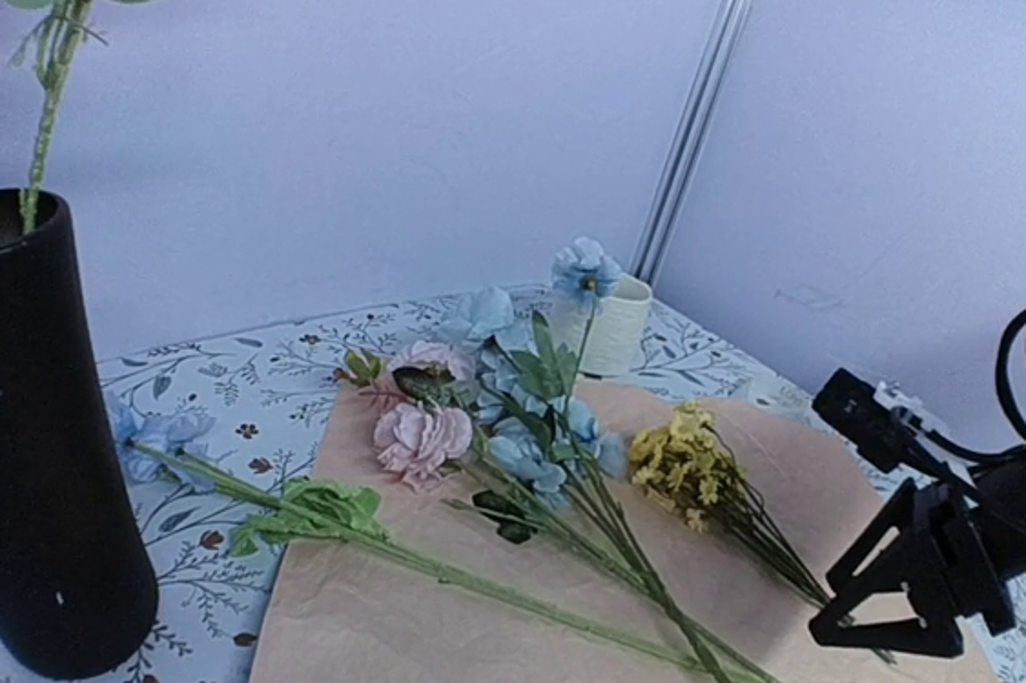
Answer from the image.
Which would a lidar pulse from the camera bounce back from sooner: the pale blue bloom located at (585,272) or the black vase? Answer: the black vase
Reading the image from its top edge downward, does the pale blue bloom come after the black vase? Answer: no
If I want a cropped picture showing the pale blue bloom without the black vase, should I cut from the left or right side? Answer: left
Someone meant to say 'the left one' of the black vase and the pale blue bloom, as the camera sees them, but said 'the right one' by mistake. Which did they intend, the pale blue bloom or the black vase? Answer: the black vase
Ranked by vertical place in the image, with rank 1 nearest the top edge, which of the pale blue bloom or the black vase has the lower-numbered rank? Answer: the pale blue bloom
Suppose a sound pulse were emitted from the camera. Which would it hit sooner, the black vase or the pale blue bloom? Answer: the black vase
